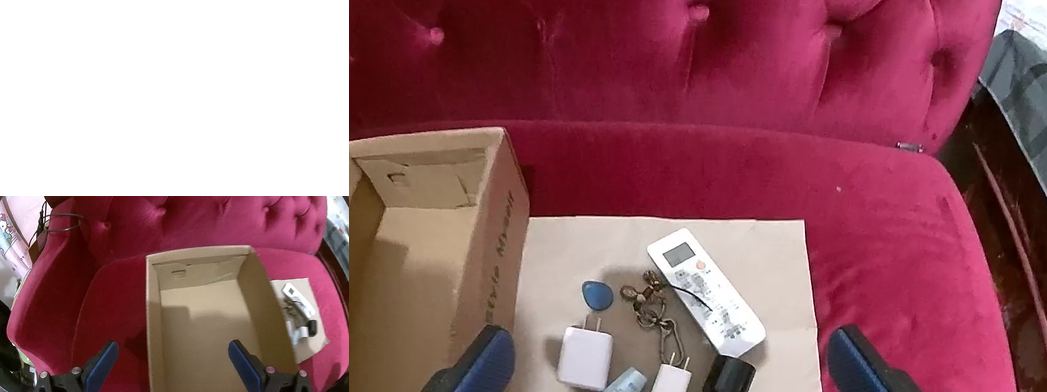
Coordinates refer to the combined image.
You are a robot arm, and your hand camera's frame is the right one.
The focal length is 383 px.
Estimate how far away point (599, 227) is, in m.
0.398
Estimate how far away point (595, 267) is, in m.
0.376
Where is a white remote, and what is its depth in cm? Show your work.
Location: (704, 291)
Endpoints: (686, 307), (727, 278)
Span in the image = √((727 - 686)² + (307 - 278)²) = 50 px
Real span ≈ 4.7 cm
Distance = focal length × real span / span in the image = 383 × 4.7 / 50 = 36.0 cm
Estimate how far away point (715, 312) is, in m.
0.334
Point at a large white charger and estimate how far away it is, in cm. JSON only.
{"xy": [586, 356], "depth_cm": 30.4}
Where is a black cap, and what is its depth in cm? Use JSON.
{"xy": [728, 381], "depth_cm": 29.2}
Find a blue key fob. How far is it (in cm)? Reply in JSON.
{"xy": [598, 294], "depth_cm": 35.8}
